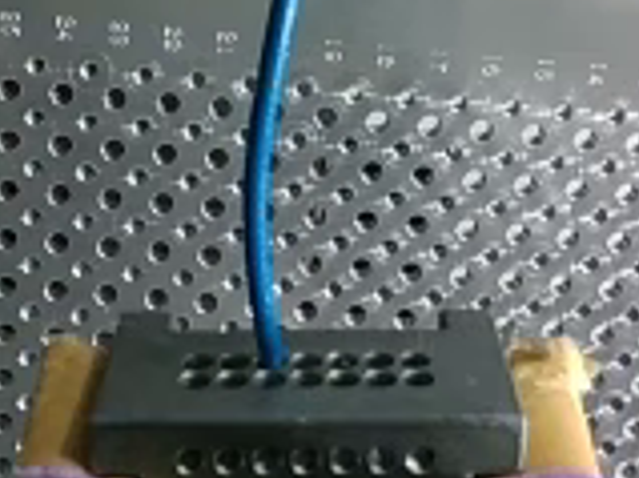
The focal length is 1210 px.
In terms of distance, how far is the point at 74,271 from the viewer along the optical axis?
48.1cm

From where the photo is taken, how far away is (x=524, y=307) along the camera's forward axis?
492 mm

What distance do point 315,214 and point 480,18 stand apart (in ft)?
0.33

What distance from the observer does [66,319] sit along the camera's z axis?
487mm

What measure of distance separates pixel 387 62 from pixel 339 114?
2.7cm

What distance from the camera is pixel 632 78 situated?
0.46 m

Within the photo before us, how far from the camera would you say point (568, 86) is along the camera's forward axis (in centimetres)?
46.1

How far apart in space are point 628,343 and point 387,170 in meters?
0.12

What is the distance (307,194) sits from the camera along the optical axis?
1.551 feet

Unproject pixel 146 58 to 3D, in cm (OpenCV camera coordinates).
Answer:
(-6.5, -6.8, 45.3)

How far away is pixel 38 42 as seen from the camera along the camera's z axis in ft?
1.48

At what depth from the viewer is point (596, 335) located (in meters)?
0.50

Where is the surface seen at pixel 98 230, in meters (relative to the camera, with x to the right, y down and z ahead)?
(-0.087, -0.003, 0.475)

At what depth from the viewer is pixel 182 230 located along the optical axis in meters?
0.48

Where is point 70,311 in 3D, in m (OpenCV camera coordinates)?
(-0.101, 0.029, 0.486)

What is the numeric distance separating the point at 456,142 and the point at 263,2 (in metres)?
0.09
